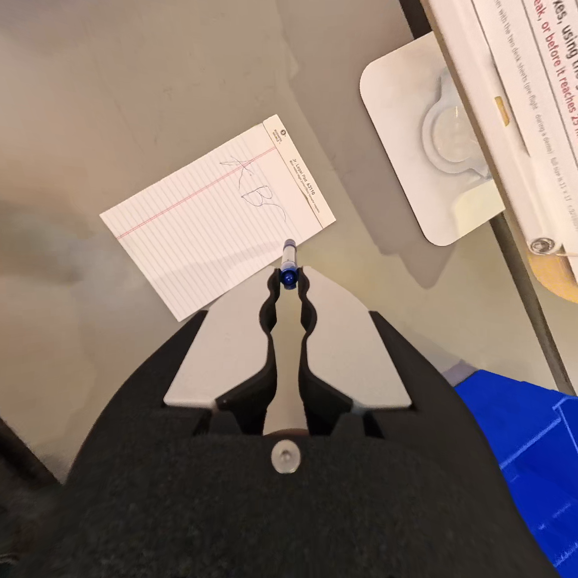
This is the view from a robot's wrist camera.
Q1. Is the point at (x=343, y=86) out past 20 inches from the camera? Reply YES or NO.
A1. NO

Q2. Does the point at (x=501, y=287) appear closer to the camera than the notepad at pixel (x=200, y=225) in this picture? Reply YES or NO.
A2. NO

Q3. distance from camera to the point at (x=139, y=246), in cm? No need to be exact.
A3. 24 centimetres

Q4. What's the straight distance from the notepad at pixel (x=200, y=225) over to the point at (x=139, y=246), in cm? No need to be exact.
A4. 6 centimetres

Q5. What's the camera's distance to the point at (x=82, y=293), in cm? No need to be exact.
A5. 24 centimetres

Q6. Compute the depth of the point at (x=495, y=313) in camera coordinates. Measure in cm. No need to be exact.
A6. 33 centimetres

